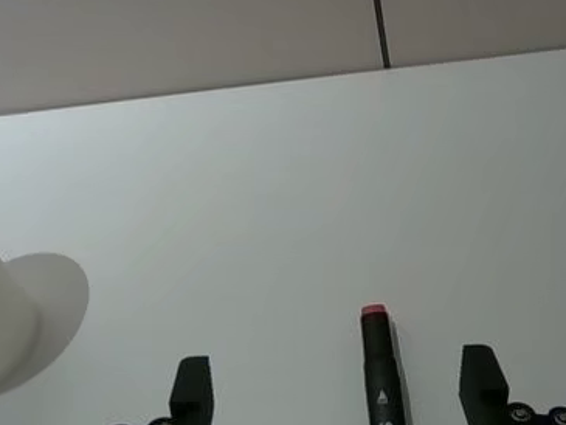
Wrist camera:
How far back from the lens is the pen near column 383, row 416? In inches, please. Just the number.
=> 9.7
What's the depth to the surface at column 531, row 110? In inches, please. Just the number.
=> 14.5
Depth of the surface at column 365, row 203 minus depth of the surface at column 448, row 355? In inches, please. Just the number.
=> 2.9
What depth would a depth sensor at the camera report for the surface at column 377, row 352? In inches, please. Just the number.
=> 10.5
From the camera's point of view, is the surface at column 405, row 321 more than 8 in away? Return a boolean.
=> True
Checking: how far is the surface at column 379, row 343 from my camera right now? In inches, please. Just the number.
=> 10.7
Where along the depth axis is the surface at column 490, row 129, counting from the camera? In inches, please. Just the number.
=> 14.4
